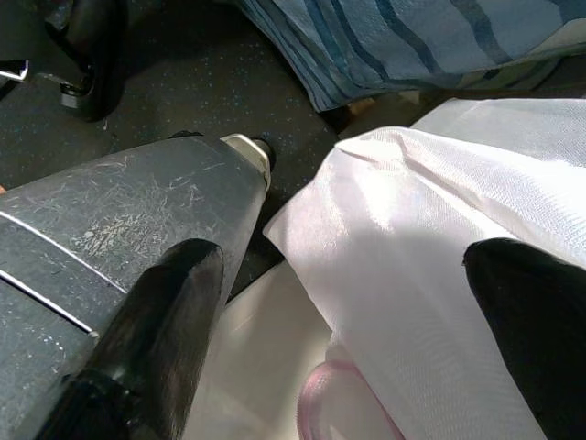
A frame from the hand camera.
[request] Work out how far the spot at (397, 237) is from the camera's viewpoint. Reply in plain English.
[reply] 17.5 cm from the camera.
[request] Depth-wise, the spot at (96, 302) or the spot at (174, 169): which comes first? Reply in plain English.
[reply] The spot at (96, 302).
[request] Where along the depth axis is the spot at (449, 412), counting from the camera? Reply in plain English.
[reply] Estimated at 10.6 cm.
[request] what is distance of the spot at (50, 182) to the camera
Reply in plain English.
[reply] Close to 9.9 cm.
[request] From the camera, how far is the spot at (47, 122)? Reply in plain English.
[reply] 58.7 cm or so.
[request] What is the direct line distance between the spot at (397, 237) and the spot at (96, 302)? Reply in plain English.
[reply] I'd say 13.4 cm.
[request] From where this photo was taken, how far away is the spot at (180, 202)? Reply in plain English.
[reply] It's 12.5 cm away.
